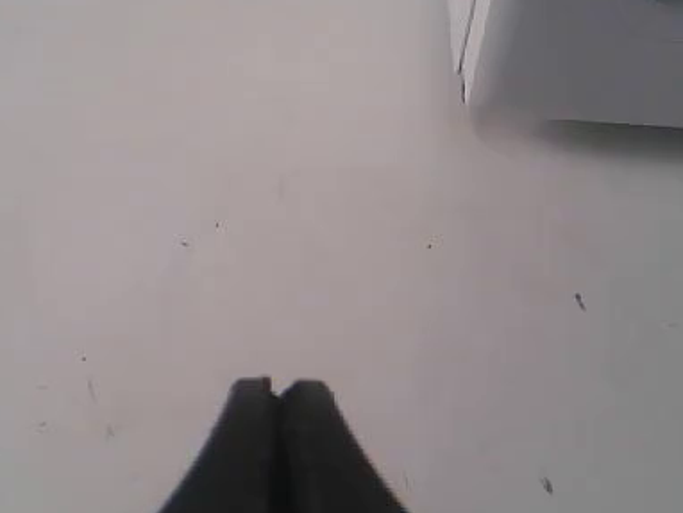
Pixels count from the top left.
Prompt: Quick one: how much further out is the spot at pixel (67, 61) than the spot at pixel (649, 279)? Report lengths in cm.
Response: 6.2 centimeters

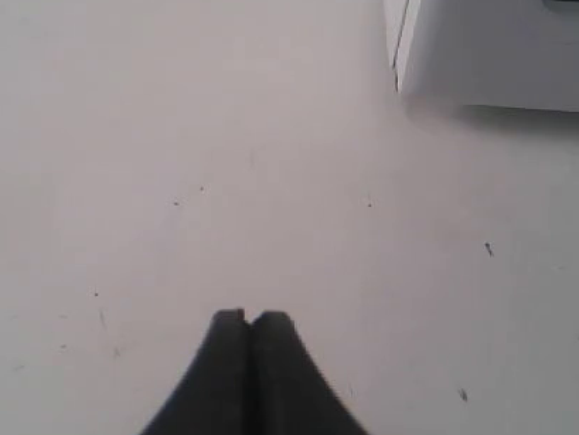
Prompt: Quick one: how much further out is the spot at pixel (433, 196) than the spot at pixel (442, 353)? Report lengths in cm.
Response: 6.5 centimeters

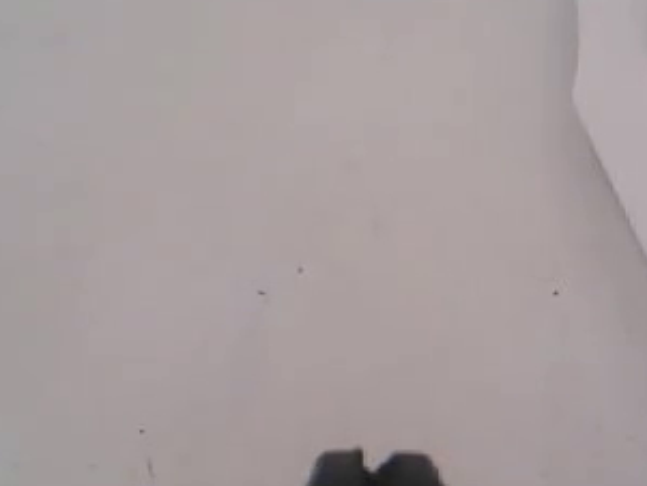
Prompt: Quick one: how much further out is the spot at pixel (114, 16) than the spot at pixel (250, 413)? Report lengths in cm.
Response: 15.8 centimeters

